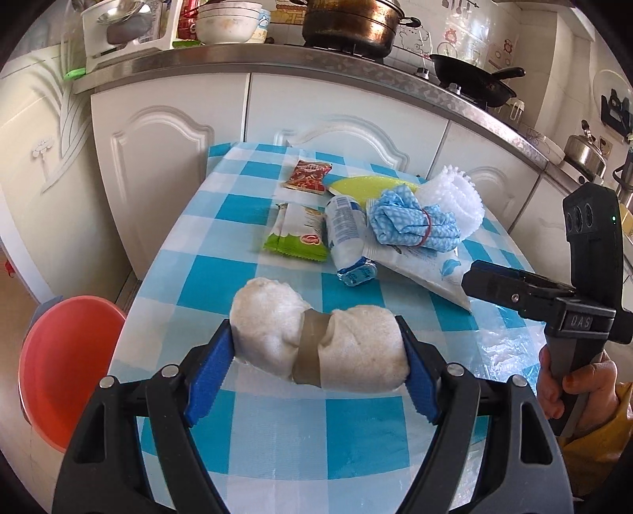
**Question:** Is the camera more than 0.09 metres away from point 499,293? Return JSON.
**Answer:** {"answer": true}

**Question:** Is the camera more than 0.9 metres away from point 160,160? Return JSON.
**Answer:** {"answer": false}

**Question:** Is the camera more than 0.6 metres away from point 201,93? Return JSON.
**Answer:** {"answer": false}

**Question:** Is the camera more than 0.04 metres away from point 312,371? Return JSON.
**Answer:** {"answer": true}

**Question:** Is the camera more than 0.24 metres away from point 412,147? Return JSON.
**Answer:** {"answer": true}

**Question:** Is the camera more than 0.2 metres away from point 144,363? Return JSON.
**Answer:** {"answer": false}

